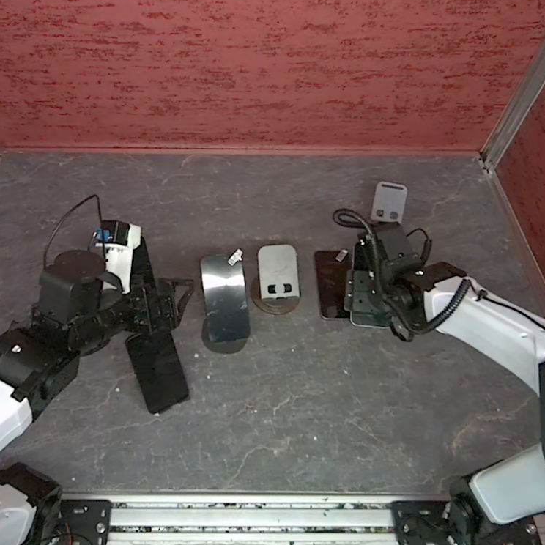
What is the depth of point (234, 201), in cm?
115.0
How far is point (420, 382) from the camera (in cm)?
90.3
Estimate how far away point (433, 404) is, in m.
0.88
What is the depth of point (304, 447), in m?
0.83
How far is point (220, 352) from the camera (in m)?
0.93
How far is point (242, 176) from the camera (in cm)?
119.9
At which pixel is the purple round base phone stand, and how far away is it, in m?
(389, 205), 1.039 m
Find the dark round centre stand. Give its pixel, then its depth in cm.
(228, 335), 88.5 cm
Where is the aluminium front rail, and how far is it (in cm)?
(147, 531), 76.6 cm
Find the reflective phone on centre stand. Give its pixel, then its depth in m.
(226, 328), 0.889 m
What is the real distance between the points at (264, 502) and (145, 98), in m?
0.79
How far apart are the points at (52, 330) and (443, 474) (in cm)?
63.8
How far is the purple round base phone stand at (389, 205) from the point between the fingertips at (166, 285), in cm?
50.2
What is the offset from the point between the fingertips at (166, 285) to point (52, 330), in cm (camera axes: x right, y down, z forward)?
-10.7, 1.9, -19.6
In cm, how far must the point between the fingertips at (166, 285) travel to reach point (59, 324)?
22.5
